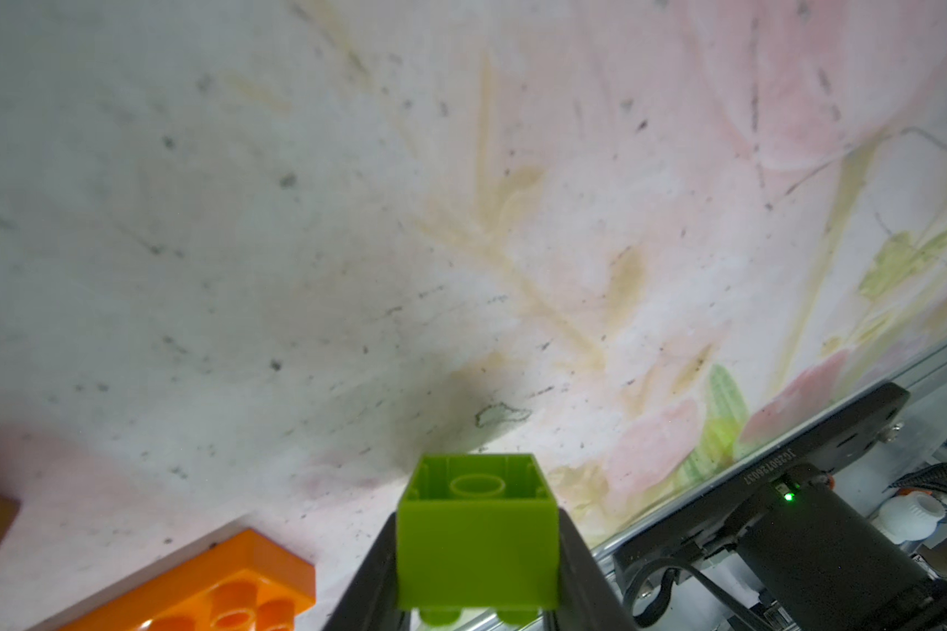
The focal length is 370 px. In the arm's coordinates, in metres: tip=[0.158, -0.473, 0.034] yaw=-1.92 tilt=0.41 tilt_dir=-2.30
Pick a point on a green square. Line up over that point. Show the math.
Green square: pixel (478, 545)
Spot straight below the gripper: (476, 532)
Gap right in the image ≈ -0.005 m
Gap up in the image ≈ 0.022 m, after correcting for the viewing angle (in raw pixels, the point is below the landing spot)
Image right, in the arm's axes = (cos(yaw), sin(yaw)) = (cos(-1.92), sin(-1.92)) = (-0.342, -0.940)
Image up, in the arm's axes = (-sin(yaw), cos(yaw)) = (0.940, -0.342)
Move = gap right × image right + gap up × image up = -0.005 × (-0.342, -0.940) + 0.022 × (0.940, -0.342) = (0.022, -0.003) m
New position = tip + move = (0.158, -0.473) + (0.022, -0.003) = (0.180, -0.476) m
Distance to move = √(0.022² + (-0.003)²) = 0.022 m
Lined up before moving (within 0.02 m)? 0.022 ≥ 0.02, so no
